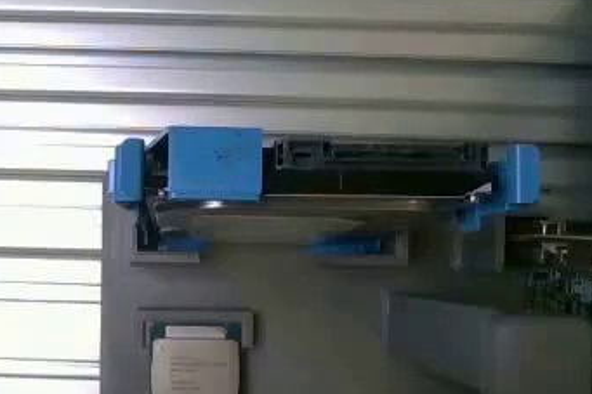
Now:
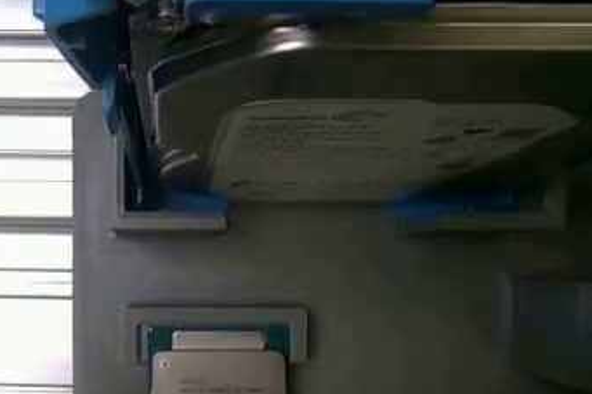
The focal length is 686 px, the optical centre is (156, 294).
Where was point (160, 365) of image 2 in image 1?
[158, 347]
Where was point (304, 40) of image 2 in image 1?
[218, 204]
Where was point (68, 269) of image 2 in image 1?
[98, 284]
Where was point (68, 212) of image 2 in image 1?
[99, 246]
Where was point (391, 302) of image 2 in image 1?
[310, 309]
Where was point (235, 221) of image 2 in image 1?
[207, 255]
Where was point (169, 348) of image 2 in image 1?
[163, 336]
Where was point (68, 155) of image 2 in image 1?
[99, 207]
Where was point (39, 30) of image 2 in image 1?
[80, 125]
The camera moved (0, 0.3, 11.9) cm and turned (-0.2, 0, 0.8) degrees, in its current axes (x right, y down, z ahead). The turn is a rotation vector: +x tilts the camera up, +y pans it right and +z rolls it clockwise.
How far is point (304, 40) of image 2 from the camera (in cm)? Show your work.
Same point in image 1: (218, 204)
Lens distortion: small
Corrected for the turn = (218, 204) rotated by (0.2, 0, -0.8) degrees = (217, 201)
Disparity in y = 201 − 40 = 161 px
Pixels from centre = 201 − 294 = -93 px
Depth = (focal length × move down − pixels from centre × move ahead) ÷ disparity = (686 × 0.3 − (-93) × 11.9) ÷ 161 = (205.8 − (-1106.7)) ÷ 161 = 1312.5 ÷ 161 = 8.2 cm
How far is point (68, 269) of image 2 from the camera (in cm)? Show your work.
Same point in image 1: (98, 284)
Lens distortion: small
Corrected for the turn = (98, 284) rotated by (0.2, 0, -0.8) degrees = (98, 282)
Disparity in x = 98 − 68 = 30 px
Pixels from centre = 98 − 156 = -58 px
Depth = (focal length × move right − pixels from centre × move ahead) ÷ disparity = (686 × 0 − (-58) × 11.9) ÷ 30 = (0 − (-690.2)) ÷ 30 = 690.2 ÷ 30 = 23.0 cm
